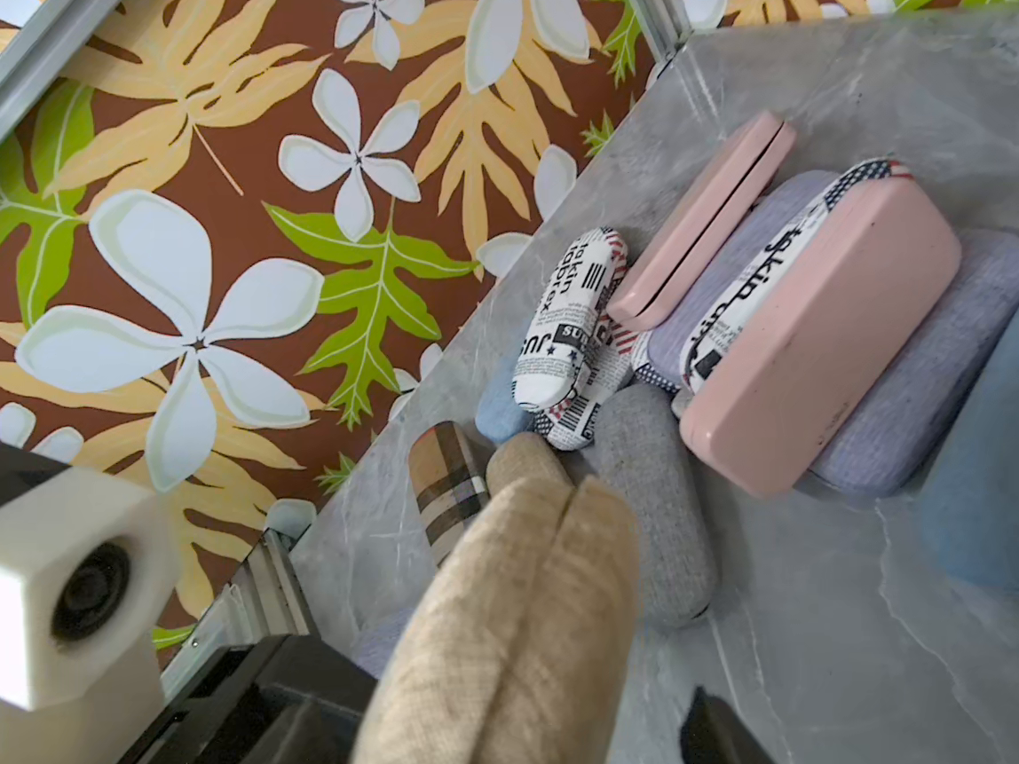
Input: From the camera, how far is the pink case near (825,333)?
Output: 12.1 in
Input: Grasp planning: width of the pink case near (825,333)?
Output: 2.9 in
